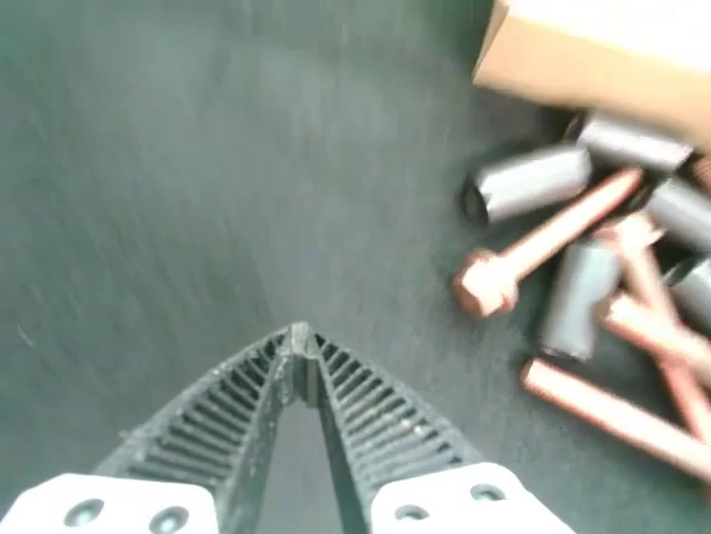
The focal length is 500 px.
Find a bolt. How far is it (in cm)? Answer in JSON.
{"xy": [539, 248], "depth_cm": 15.4}
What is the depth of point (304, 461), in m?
0.149
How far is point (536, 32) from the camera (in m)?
0.151
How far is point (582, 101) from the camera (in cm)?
16.9
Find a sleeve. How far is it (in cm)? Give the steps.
Pixel: (532, 184)
Endpoints: (464, 201), (590, 163)
Size in pixels = √((590 − 464)² + (201 − 163)²) = 132 px
Physical size ≈ 4.1 cm
Depth = focal length × physical size / size in pixels = 500 × 4.1 / 132 = 15.5 cm
